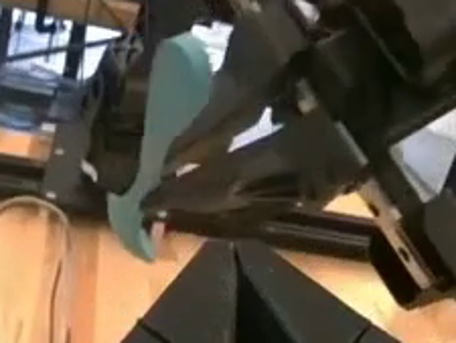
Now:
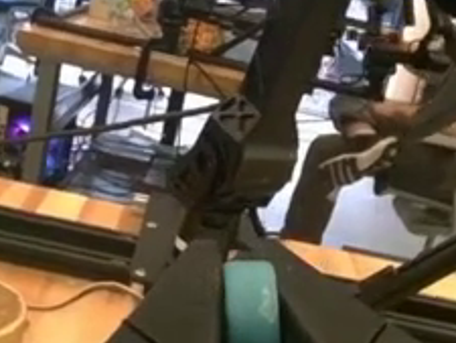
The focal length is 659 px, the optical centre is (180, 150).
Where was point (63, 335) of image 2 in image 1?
out of view
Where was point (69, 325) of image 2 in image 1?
out of view
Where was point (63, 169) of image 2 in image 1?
out of view
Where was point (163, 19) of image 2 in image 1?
out of view
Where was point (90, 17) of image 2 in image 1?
out of view
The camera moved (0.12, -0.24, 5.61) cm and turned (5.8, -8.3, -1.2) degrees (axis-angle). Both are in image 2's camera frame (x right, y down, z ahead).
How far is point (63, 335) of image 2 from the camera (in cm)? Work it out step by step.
In image 1: out of view, so can't triangulate
Estimated depth ≈ 49.7 cm
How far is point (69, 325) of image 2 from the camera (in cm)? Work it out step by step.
In image 1: out of view, so can't triangulate
Estimated depth ≈ 51.0 cm
